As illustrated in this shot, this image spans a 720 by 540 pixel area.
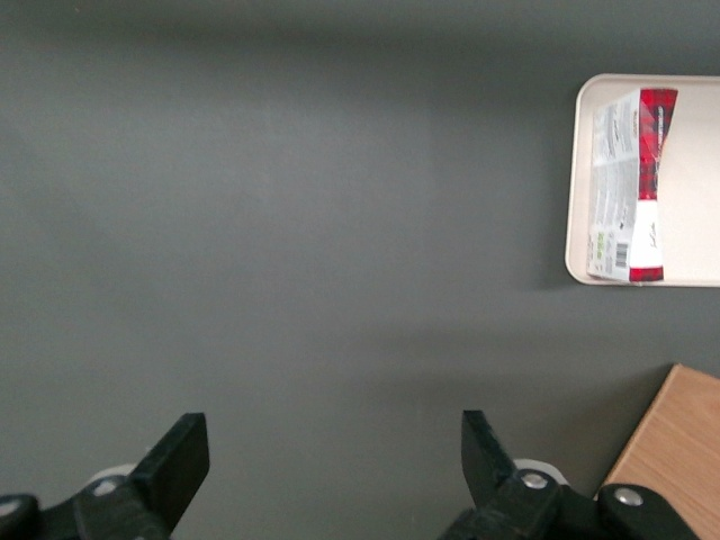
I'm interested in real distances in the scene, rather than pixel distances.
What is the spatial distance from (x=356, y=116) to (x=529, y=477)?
520 mm

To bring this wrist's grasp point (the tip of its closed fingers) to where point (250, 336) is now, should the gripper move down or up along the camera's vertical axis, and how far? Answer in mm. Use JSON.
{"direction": "down", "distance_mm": 30}

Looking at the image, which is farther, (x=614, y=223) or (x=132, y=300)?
(x=132, y=300)

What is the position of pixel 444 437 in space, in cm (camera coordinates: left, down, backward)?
(-11.3, 22.3, -60.1)

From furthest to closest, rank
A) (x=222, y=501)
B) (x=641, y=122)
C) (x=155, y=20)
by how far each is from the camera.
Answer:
(x=222, y=501) → (x=155, y=20) → (x=641, y=122)

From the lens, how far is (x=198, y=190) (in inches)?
22.24

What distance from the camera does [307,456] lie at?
60.4 centimetres

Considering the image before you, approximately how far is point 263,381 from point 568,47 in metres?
0.589

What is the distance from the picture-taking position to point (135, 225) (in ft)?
1.869

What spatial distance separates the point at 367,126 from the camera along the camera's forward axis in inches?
21.95

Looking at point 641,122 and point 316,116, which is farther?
point 316,116

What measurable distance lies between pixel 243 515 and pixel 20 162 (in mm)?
560

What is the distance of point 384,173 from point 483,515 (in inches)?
20.13

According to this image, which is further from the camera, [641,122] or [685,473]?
[685,473]

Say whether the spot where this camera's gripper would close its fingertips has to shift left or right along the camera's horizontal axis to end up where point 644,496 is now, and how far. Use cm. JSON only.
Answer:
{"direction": "right", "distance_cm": 7.2}

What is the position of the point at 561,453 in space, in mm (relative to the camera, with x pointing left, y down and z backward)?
(-277, 248, -605)

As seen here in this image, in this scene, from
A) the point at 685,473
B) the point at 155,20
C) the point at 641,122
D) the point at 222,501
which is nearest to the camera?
the point at 641,122

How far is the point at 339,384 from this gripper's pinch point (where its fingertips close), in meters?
0.440

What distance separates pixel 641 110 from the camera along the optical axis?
461 mm

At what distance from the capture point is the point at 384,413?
598mm

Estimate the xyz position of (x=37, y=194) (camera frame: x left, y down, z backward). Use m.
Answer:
(0.424, -0.107, -0.565)

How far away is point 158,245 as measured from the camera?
22.54 inches

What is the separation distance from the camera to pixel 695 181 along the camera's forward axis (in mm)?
568

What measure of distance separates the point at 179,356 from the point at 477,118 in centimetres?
50.3

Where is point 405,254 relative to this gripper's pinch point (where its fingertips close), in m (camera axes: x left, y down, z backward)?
(-0.068, -0.080, -0.411)

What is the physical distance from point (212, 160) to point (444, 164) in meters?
0.300

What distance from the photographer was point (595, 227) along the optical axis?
0.561 m
